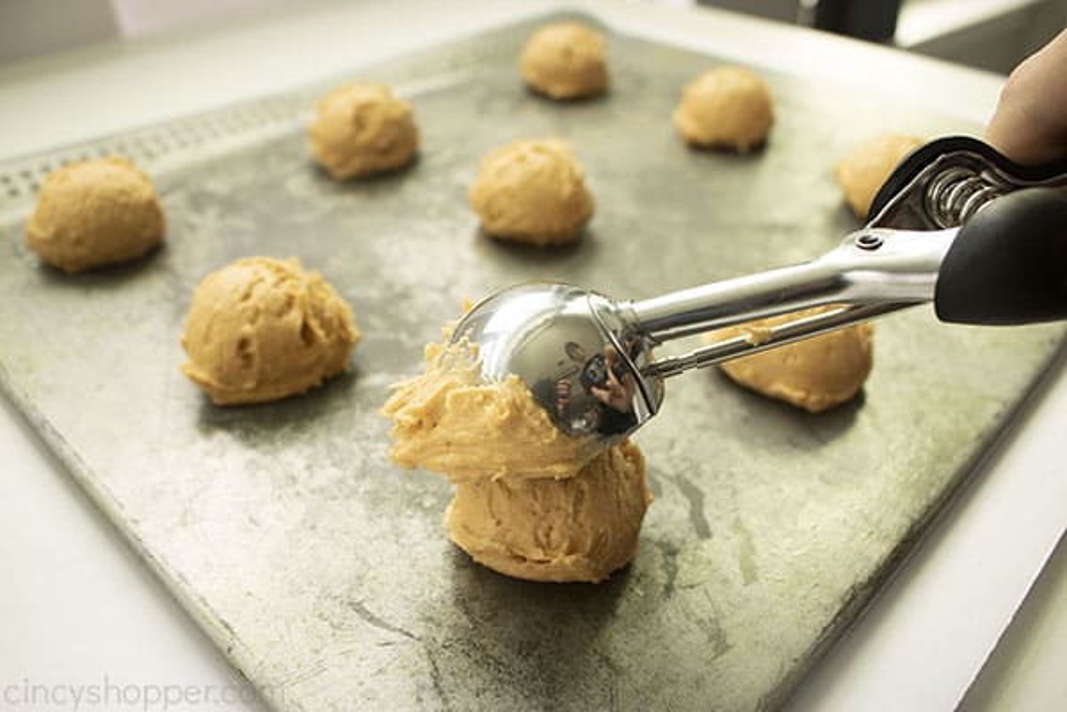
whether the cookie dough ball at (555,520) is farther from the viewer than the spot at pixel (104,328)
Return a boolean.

False

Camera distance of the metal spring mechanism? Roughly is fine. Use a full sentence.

The range from the camera to the metal spring mechanism is 29 cm.

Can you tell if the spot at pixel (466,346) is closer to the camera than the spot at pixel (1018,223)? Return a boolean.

False

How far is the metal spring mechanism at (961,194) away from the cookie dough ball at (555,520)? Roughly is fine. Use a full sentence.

The metal spring mechanism at (961,194) and the cookie dough ball at (555,520) are 11 cm apart.

